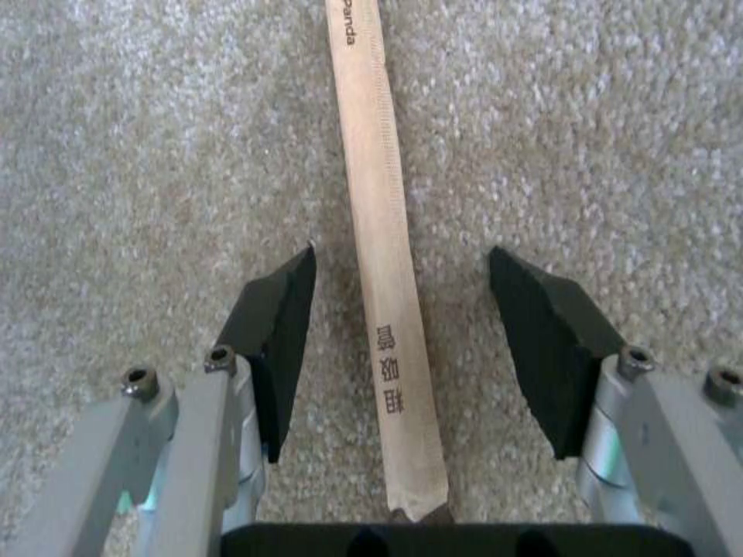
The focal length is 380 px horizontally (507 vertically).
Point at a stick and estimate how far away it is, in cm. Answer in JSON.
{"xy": [384, 255], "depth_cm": 12.6}
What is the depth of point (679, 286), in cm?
11.4
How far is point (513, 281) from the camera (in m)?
0.110
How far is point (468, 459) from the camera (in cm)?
12.9
